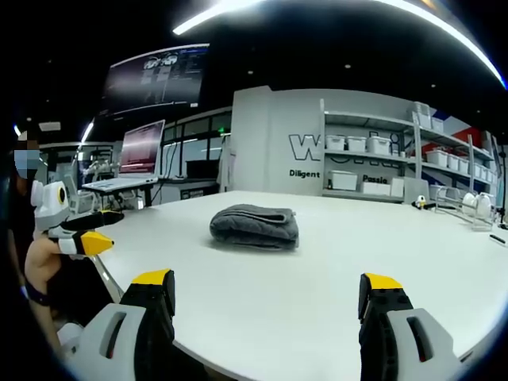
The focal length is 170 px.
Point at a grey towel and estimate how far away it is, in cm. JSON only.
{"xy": [248, 225], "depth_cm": 31.6}
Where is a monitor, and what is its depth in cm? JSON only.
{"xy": [141, 142], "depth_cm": 56.9}
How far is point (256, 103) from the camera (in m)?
2.703
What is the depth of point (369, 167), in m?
2.434
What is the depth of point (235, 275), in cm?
23.5
